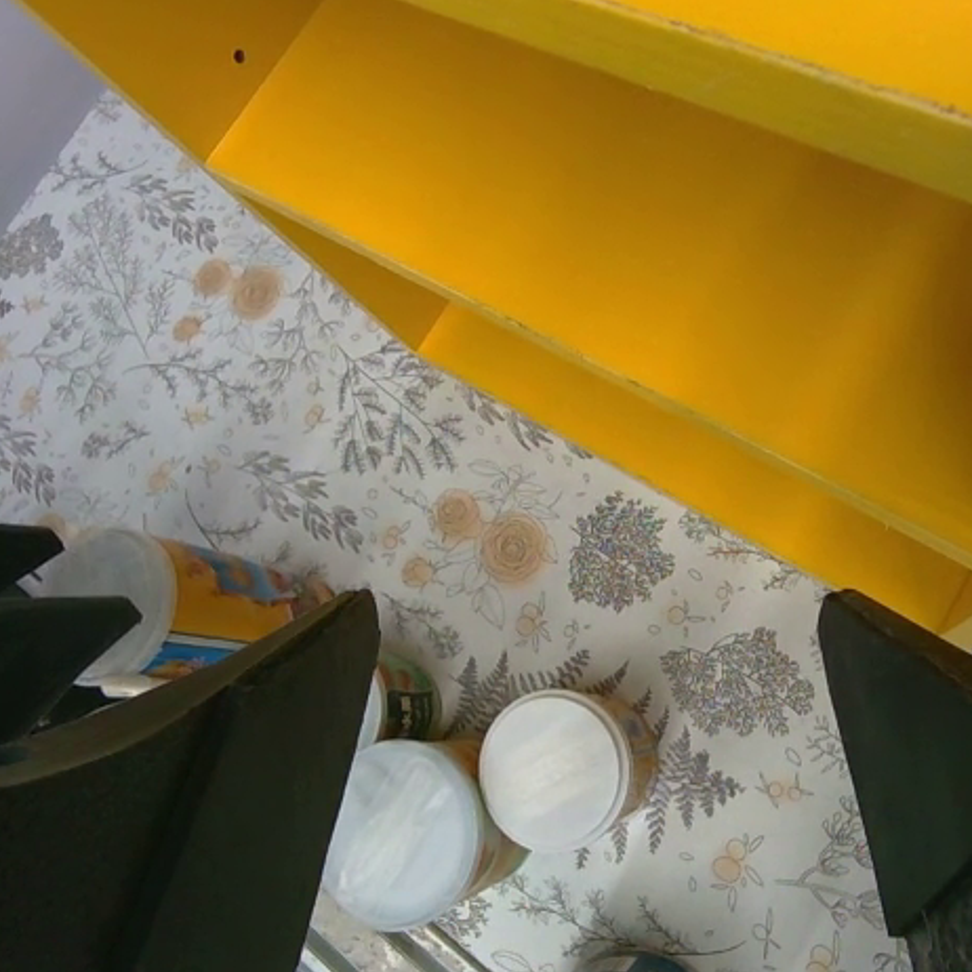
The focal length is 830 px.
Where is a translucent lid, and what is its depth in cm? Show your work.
Position in the image: (407, 840)
Endpoints: (383, 929), (432, 746)
Size in pixels = √((432 − 383)² + (929 − 746)²) = 189 px
Physical size ≈ 7.4 cm
Distance = focal length × physical size ÷ size in pixels = 830 × 7.4 ÷ 189 = 32.5 cm
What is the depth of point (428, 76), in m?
0.300
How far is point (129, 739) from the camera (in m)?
0.079
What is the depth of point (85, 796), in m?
0.067
